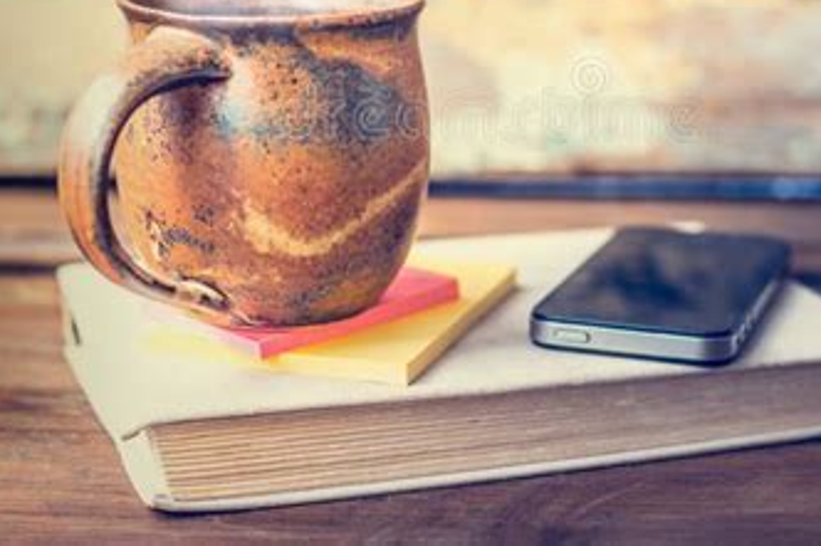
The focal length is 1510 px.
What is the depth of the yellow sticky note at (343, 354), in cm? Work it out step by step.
Edge pixels: (178, 352), (514, 266)
Actual span across the view ≈ 14.4 cm
Apparent span = √((514 − 178)² + (352 − 266)²) = 347 px
Distance from the camera = focal length × actual span / apparent span = 1510 × 14.4 / 347 = 62.7 cm
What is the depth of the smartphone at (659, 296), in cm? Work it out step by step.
Edge pixels: (531, 338), (790, 245)
Actual span across the view ≈ 12.3 cm
Apparent span = √((790 − 531)² + (338 − 245)²) = 275 px
Distance from the camera = focal length × actual span / apparent span = 1510 × 12.3 / 275 = 67.5 cm
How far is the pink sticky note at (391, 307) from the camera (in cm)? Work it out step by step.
Edge pixels: (234, 345), (455, 277)
Actual span across the view ≈ 9.9 cm
Apparent span = √((455 − 234)² + (345 − 277)²) = 231 px
Distance from the camera = focal length × actual span / apparent span = 1510 × 9.9 / 231 = 64.7 cm
